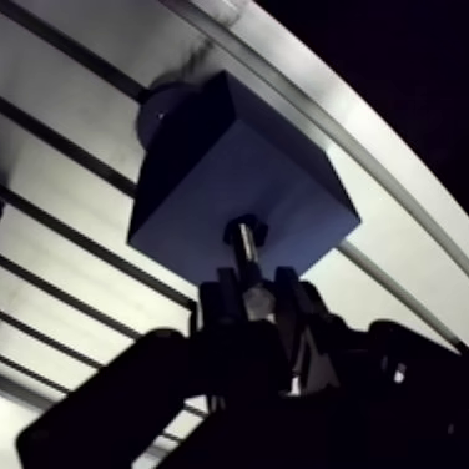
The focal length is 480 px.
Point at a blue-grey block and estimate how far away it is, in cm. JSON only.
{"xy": [237, 181], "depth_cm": 18.9}
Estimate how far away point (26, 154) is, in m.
0.263
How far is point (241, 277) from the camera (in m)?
0.182
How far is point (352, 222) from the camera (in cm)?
19.9
